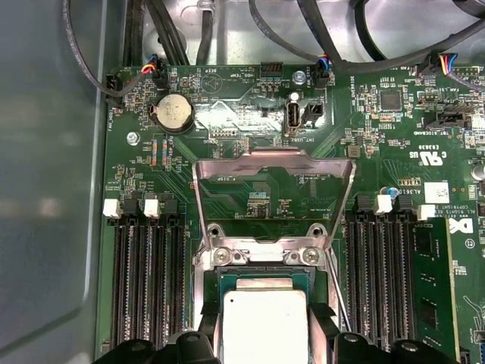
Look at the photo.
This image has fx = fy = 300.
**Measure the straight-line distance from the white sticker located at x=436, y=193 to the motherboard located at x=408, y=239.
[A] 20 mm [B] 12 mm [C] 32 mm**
[C] 32 mm

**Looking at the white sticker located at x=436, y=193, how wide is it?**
13 mm

